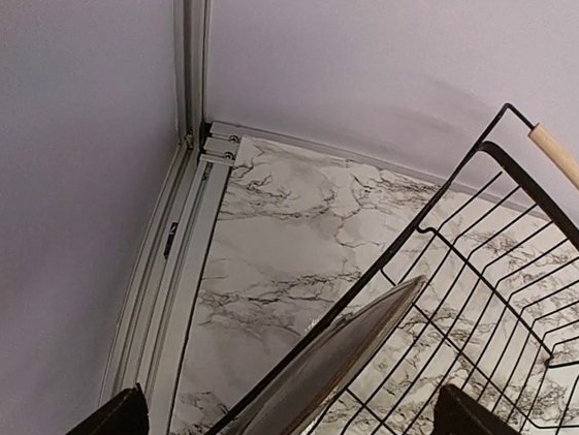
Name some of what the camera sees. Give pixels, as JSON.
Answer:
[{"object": "plate", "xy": [321, 378]}]

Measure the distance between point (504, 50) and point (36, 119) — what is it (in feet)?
1.337

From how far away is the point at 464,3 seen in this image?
0.263m

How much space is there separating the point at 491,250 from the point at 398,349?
212 millimetres

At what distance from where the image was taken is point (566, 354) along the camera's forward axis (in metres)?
0.371

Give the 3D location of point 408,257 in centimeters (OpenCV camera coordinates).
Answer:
(14.0, 4.7, 39.4)

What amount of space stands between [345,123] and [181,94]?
207 millimetres

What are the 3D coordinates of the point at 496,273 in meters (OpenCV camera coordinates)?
(0.282, 0.073, 0.412)

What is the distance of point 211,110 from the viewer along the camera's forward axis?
0.440 m

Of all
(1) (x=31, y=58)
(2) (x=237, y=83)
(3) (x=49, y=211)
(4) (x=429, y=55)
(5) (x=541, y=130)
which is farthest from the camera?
(2) (x=237, y=83)

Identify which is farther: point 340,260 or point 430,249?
point 430,249

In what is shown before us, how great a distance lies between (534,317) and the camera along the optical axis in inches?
15.34

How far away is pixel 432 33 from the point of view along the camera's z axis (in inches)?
11.82

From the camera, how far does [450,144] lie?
42.3 centimetres

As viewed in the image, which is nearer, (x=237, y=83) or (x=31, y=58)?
(x=31, y=58)

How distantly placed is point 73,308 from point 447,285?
0.393 m

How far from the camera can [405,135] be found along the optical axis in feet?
1.404

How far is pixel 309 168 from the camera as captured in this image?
0.429 metres
